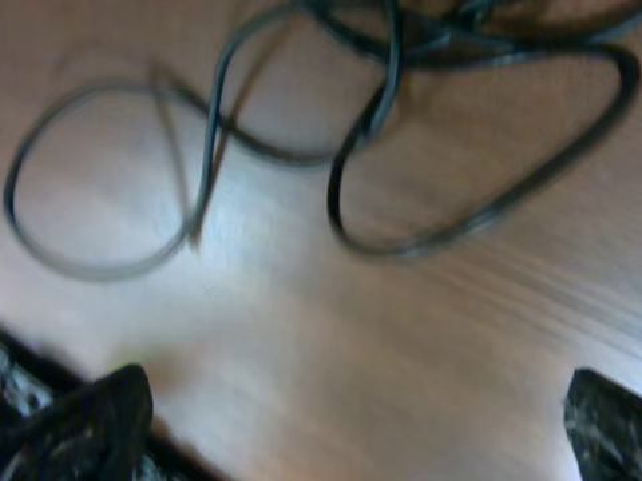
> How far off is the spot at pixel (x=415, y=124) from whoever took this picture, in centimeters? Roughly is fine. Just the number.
21
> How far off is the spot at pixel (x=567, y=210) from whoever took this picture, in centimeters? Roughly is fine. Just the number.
19
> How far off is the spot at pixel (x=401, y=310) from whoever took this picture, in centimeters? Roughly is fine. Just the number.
26
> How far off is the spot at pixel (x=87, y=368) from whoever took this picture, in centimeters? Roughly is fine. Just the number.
51
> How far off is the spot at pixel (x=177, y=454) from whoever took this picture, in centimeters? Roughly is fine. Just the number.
48
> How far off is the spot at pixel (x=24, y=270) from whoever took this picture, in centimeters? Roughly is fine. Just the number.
49
